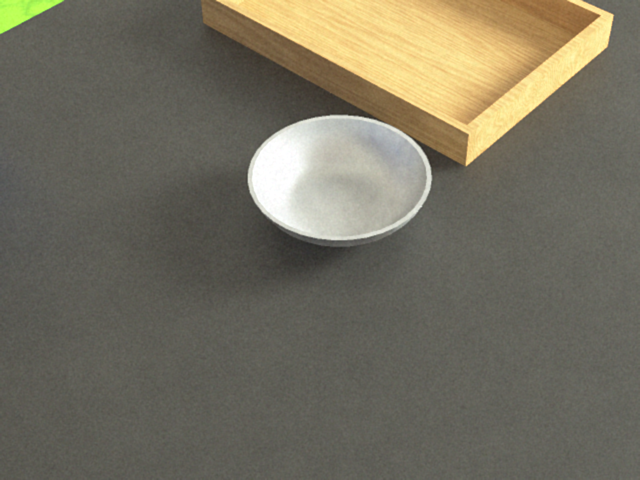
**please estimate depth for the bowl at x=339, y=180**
80.4cm.

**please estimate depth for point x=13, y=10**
202.4cm.

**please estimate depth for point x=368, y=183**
80.1cm.

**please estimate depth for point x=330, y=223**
77.5cm.

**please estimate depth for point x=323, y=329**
71.8cm.

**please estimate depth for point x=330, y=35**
92.0cm.

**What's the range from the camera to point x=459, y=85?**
87.5cm.

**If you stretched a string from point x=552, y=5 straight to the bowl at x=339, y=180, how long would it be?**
24.5cm.

